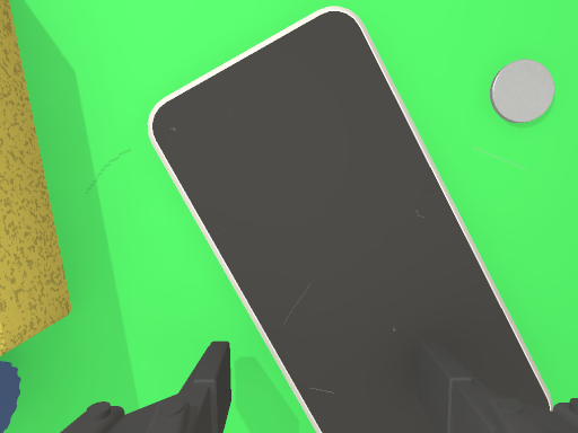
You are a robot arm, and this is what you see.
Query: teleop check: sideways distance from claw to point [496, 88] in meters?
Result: 0.052 m to the right, roughly.
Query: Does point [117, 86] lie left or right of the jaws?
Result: Left, as far as I can tell.
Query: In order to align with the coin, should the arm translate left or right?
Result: Confirmed: right.
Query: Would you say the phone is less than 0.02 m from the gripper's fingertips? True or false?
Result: false
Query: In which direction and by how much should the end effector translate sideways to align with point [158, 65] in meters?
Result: It's 0.051 m to the left.
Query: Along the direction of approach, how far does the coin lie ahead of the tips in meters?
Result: That'd be 0.009 m.
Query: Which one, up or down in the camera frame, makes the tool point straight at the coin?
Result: Needs to go up.
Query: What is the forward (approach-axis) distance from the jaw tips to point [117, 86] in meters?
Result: Approx. 0.012 m.
